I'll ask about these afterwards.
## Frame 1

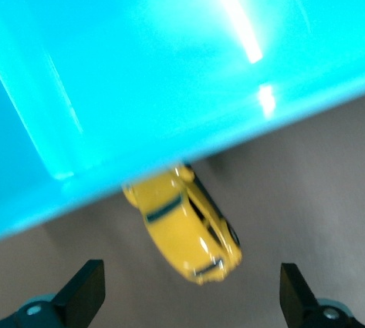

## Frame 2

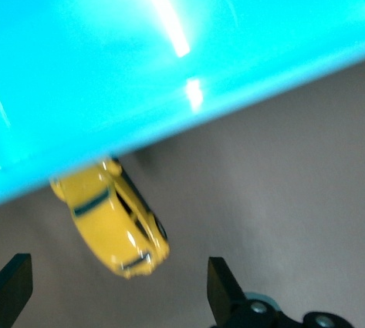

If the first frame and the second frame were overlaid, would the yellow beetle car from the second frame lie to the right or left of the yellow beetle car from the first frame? Left
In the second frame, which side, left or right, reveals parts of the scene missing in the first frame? Right
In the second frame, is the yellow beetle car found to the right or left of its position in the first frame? Left
